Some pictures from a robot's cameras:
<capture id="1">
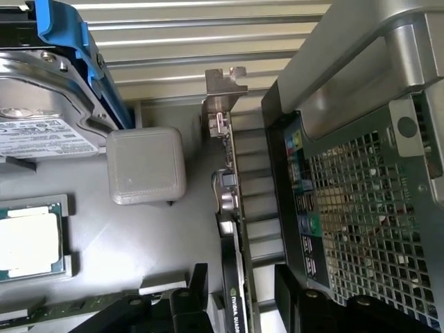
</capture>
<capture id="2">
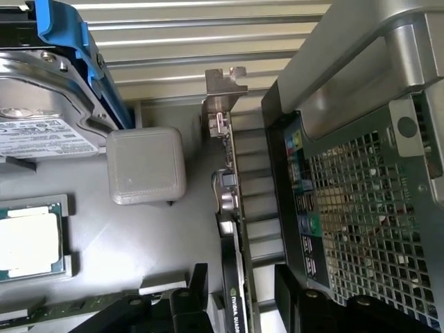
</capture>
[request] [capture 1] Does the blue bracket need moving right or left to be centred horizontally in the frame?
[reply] Right
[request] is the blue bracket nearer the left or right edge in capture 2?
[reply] Left
